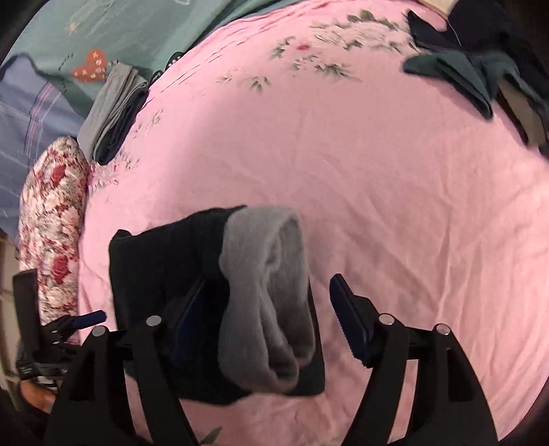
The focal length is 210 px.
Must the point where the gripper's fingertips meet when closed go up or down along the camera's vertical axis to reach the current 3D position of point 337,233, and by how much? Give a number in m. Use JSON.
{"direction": "up", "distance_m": 0.029}

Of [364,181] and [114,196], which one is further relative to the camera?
[114,196]

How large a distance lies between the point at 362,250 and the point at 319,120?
140 mm

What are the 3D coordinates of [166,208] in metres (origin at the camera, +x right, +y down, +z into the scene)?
(-0.140, -0.021, 0.258)

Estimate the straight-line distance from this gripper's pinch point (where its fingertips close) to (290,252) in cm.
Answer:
2.2

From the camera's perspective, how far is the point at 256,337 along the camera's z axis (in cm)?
9.4

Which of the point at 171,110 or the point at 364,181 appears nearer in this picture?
the point at 364,181

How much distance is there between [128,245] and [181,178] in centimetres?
12.1

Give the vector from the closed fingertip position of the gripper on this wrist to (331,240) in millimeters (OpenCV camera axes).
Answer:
(45, -24, 33)

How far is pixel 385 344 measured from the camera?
2.29 inches

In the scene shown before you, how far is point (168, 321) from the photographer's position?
2.85 inches

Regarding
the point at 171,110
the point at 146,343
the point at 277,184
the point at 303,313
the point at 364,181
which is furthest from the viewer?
the point at 171,110

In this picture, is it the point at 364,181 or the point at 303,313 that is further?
the point at 364,181

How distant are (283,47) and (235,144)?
209 millimetres

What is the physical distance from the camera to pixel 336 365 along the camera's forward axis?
4.99 inches

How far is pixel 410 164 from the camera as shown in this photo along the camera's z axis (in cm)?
15.1

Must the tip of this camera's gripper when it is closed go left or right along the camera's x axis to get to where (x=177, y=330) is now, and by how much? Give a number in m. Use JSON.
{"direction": "left", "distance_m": 0.037}

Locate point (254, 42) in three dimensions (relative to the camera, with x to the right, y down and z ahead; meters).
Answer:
(-0.034, -0.343, 0.289)

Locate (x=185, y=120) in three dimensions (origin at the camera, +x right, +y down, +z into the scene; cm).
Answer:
(-14.3, -17.1, 30.0)

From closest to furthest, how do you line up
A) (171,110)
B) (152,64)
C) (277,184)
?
(277,184) < (171,110) < (152,64)

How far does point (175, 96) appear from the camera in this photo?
33.9cm

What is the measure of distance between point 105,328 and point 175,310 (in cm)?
3.6

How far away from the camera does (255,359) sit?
9.1 centimetres

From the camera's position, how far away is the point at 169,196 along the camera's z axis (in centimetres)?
26.3

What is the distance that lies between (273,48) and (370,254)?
0.349m

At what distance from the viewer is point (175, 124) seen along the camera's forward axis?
31.1cm

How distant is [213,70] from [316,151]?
11.46 inches
